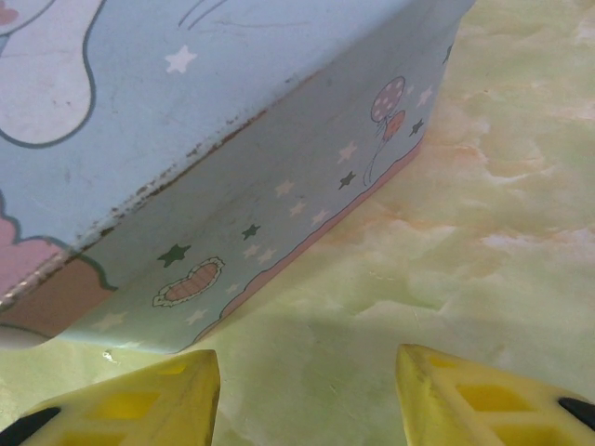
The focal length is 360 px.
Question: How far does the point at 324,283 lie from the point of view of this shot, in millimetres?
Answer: Close to 120 mm.

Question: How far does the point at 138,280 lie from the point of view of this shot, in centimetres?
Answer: The depth is 7.0 cm.

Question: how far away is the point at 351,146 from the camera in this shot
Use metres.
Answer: 0.091 m.

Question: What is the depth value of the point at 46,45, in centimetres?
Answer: Roughly 6.8 cm.

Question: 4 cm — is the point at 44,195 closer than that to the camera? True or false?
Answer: false

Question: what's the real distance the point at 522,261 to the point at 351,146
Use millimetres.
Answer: roughly 70 mm

